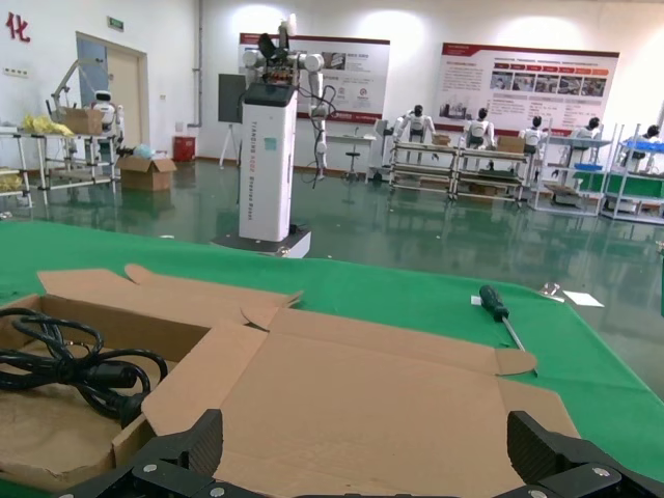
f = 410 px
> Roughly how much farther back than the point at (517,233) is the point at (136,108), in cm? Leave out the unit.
148
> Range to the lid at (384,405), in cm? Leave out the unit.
33
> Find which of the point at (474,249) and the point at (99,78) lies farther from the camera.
point at (99,78)
